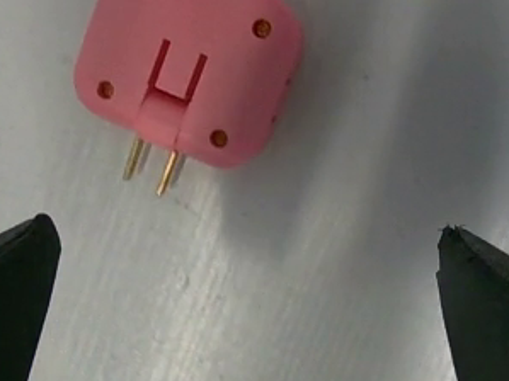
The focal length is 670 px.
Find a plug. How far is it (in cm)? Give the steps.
Pixel: (189, 58)
Edges: (84, 43), (276, 117)
Span in the image = sqrt((276 - 84)**2 + (117 - 43)**2) = 206 px
Real span ~ 6.5 cm
Depth = focal length * real span / span in the image = 670 * 6.5 / 206 = 21.1 cm
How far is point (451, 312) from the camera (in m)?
0.14
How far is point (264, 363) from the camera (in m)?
0.23
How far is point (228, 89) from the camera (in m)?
0.20
